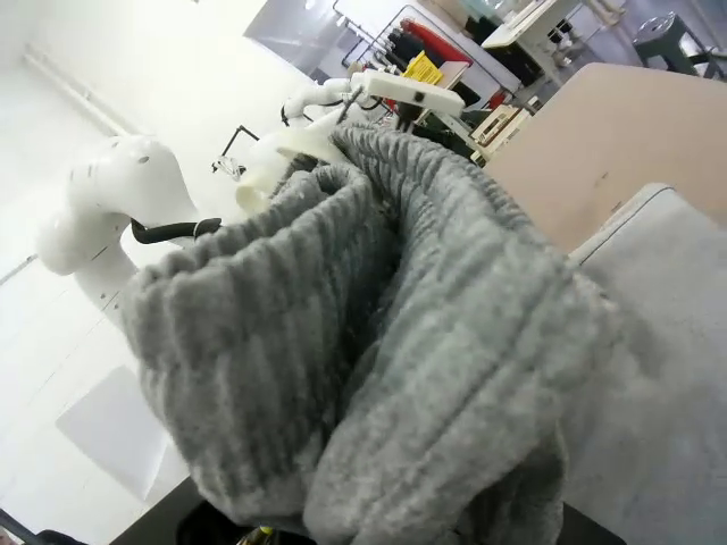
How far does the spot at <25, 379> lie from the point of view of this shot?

~2.05 m.

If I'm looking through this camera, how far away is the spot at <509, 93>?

~3.63 m.

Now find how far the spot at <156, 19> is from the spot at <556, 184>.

~4.32 m.

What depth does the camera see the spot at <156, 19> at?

~3.10 m.

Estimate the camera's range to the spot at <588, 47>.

~2.84 m.

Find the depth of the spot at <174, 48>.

~3.28 m.

